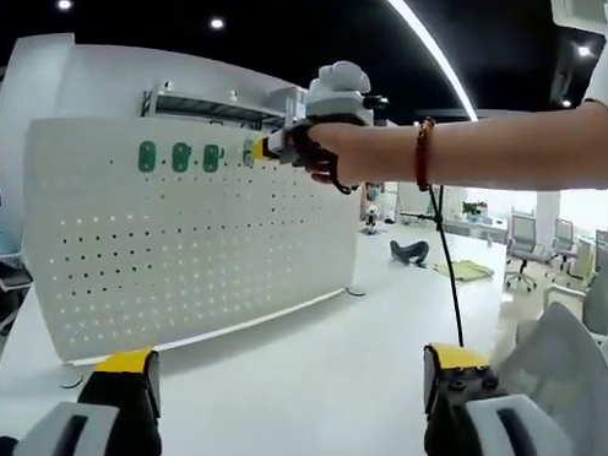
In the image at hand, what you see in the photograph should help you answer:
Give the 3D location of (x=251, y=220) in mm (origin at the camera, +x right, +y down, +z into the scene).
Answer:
(-92, -14, 453)

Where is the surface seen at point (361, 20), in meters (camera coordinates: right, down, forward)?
(0.704, -2.391, 2.232)

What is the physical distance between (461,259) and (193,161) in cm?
120.6

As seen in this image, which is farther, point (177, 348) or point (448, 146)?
point (177, 348)

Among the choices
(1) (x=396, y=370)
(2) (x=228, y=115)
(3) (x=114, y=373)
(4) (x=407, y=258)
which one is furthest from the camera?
(2) (x=228, y=115)

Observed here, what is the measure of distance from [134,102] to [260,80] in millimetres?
1735

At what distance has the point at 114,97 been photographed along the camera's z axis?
1.856 metres

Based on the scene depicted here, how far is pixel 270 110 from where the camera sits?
2.647 metres

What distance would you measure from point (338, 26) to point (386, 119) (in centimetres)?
305.3

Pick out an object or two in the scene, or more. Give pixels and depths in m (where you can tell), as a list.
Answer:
- plate (184, 249): 0.373 m
- white tabletop (293, 408): 0.280 m
- red bead bracelet (424, 153)

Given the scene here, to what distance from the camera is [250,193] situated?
443 millimetres

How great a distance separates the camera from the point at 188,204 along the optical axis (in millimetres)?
365

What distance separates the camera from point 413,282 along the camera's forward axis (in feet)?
2.561

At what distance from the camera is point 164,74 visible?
218.9 centimetres

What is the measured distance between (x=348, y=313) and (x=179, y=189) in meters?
0.442

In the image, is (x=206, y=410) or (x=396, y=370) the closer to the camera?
(x=206, y=410)

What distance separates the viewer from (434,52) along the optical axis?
2.010 metres

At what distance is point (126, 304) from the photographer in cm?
31.3
